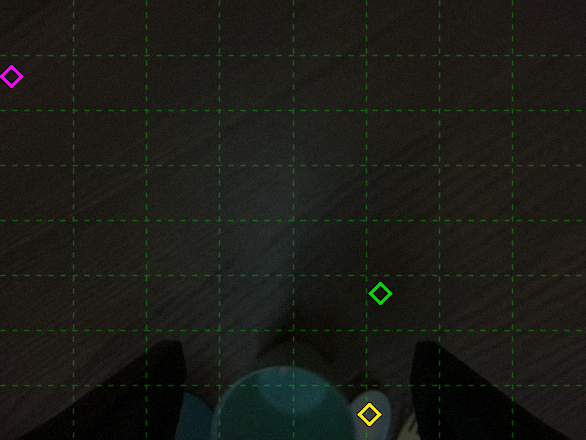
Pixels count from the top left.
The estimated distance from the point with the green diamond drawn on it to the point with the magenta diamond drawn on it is 33.8 cm.
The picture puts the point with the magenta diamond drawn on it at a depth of 31.4 cm.
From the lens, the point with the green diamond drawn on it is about 29.3 cm away.
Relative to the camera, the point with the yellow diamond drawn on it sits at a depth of 28.2 cm.
